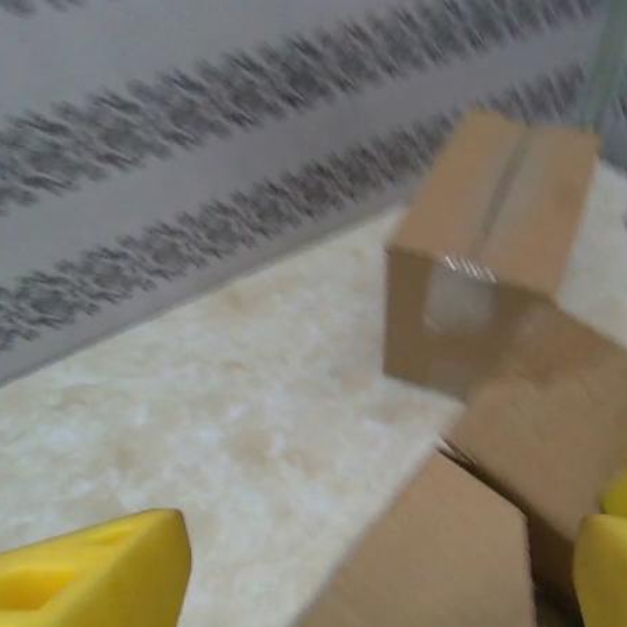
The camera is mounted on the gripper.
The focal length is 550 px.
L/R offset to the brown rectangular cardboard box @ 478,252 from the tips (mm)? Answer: Roughly 73 mm right for the brown rectangular cardboard box @ 478,252.
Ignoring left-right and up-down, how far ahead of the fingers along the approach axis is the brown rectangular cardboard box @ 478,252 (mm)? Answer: About 336 mm, forward only.
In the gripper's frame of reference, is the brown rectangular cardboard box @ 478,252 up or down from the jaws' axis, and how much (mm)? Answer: The TCP, moving up or down in gripper coordinates to center on the brown rectangular cardboard box @ 478,252, needs to go 52 mm down.
